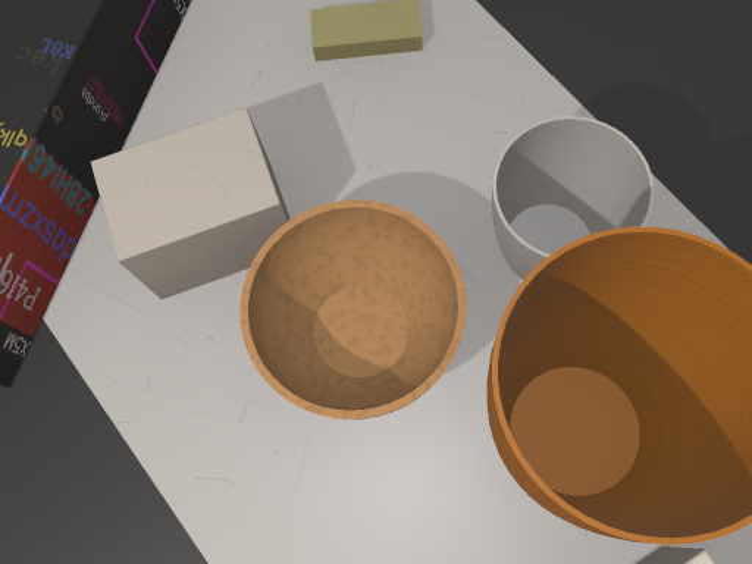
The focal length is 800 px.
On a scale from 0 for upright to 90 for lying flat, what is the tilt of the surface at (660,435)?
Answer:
13 degrees
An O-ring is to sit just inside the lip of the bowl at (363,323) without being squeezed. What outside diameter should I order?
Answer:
0.084 m
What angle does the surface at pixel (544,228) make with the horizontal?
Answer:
0 degrees
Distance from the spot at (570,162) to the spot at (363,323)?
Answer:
0.115 m
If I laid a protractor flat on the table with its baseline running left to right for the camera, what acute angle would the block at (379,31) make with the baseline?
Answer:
4 degrees
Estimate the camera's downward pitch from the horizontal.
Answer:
72 degrees
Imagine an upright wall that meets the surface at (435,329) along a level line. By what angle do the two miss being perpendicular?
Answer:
60 degrees
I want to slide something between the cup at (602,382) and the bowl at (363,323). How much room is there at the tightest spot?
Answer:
0.018 m
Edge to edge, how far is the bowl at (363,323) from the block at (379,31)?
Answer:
0.103 m
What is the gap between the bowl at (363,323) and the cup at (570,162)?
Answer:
0.020 m
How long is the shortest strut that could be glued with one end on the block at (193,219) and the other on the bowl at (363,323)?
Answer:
0.004 m
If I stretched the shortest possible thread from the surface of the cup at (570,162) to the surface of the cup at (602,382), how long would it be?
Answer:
0.013 m
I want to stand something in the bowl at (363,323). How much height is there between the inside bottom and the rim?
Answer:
0.042 m
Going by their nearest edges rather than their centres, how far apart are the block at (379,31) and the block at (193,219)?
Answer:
0.061 m
